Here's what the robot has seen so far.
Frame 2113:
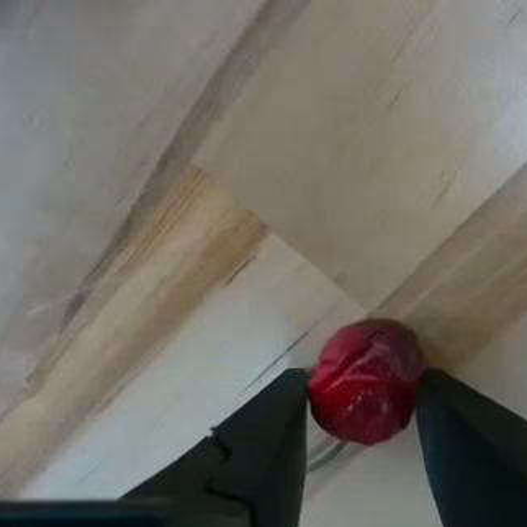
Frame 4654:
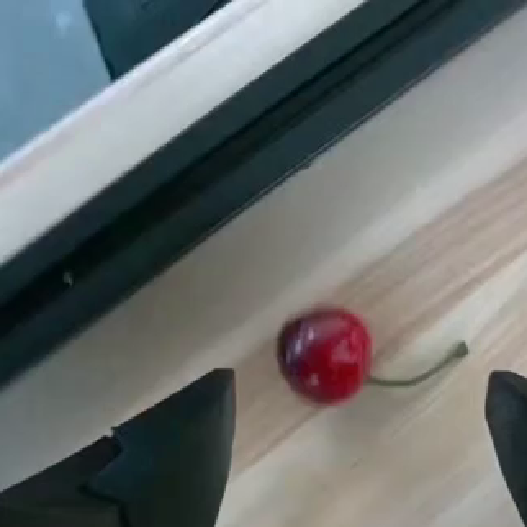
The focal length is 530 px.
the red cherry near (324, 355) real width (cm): 2.3
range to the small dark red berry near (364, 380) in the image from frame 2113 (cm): 9.2
